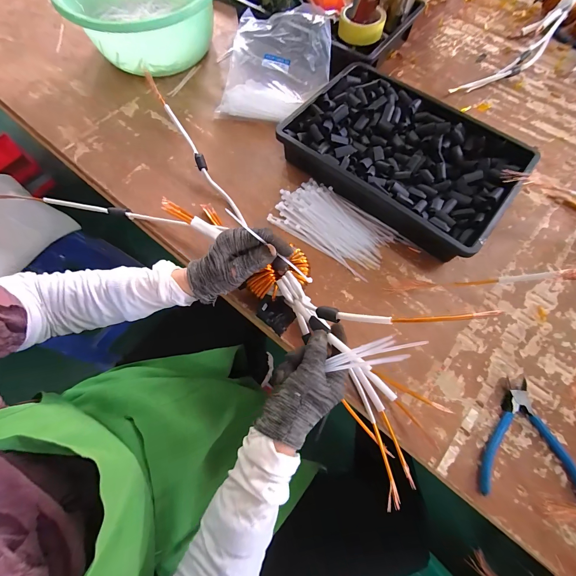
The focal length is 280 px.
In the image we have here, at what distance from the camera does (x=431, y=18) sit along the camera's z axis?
2.210 feet

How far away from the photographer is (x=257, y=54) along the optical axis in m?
0.546

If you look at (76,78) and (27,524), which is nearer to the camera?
(27,524)

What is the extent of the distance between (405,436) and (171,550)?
1.078ft

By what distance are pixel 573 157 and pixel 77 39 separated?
1.089 m

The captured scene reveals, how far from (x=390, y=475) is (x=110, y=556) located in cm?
28.5

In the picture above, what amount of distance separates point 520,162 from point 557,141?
175 millimetres

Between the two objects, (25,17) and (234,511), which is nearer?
(234,511)

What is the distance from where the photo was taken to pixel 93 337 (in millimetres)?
940

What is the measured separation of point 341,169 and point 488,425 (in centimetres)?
41.5

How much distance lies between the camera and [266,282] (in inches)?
15.11

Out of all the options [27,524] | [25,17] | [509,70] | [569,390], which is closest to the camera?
[27,524]

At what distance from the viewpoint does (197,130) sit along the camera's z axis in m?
0.544

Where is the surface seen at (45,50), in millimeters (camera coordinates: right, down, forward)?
(-555, -543, 629)

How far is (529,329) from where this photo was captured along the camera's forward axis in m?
0.404

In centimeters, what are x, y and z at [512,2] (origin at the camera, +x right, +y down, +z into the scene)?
(56.5, -71.8, 69.3)

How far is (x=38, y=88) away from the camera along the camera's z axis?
1.884 ft

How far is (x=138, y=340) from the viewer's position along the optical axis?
0.987 m

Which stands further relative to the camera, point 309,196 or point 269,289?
point 309,196

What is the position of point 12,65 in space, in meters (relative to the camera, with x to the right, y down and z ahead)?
(-0.598, -0.483, 0.598)

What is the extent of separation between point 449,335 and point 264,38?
647mm

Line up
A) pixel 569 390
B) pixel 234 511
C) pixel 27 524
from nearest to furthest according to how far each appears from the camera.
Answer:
pixel 27 524 < pixel 234 511 < pixel 569 390

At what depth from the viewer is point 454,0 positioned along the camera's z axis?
71.1cm
